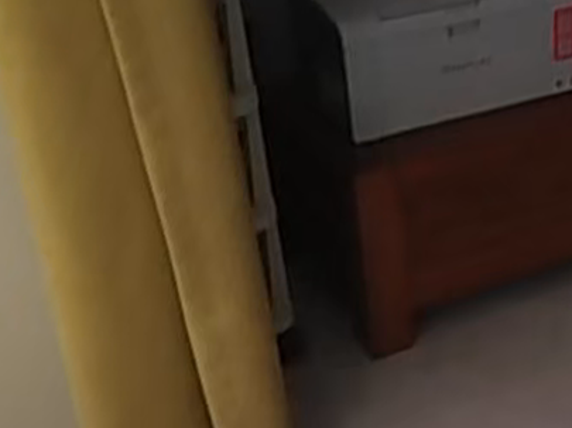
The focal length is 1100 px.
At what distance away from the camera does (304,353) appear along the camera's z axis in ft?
4.845

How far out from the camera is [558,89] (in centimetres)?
149.4

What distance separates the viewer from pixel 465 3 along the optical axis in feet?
4.568

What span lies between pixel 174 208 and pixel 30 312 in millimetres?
531

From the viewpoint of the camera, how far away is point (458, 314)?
152.9 cm

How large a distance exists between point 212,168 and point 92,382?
26.1cm

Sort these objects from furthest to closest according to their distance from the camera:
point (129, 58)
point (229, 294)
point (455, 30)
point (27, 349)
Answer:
point (27, 349), point (455, 30), point (229, 294), point (129, 58)

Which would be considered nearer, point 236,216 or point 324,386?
point 236,216

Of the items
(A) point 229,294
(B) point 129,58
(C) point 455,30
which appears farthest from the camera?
(C) point 455,30

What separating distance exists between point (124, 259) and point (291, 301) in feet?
1.227

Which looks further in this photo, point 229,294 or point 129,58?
point 229,294

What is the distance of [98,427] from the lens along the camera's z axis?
1.192 m

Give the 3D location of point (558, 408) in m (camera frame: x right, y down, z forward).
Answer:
(0.331, 0.238, 1.318)

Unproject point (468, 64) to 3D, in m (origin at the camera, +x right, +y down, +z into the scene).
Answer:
(0.239, -0.197, 1.427)

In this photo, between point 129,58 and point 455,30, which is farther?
point 455,30

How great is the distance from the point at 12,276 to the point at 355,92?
52.0 cm

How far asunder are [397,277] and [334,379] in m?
0.168

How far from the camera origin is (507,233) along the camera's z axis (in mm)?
1521

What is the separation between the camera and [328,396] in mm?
1390

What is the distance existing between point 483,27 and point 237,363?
1.843ft

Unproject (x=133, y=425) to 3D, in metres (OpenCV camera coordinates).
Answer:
(-0.164, 0.229, 1.211)

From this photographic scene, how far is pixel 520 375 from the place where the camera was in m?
1.394

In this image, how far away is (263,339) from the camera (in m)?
1.183
